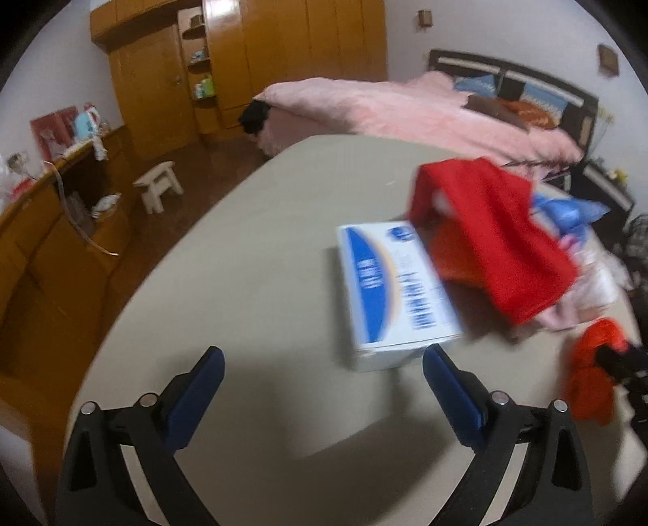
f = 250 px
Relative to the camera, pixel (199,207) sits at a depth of 132 centimeters.
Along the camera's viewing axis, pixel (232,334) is 15 centimeters out.
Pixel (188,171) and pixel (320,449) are 232 centimeters apart.
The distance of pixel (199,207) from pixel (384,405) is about 151 centimeters.
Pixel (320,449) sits 10 centimeters from the camera.
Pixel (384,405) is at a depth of 11 centimeters.
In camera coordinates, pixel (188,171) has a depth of 182 centimeters.
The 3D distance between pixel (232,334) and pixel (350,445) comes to 10 centimeters.
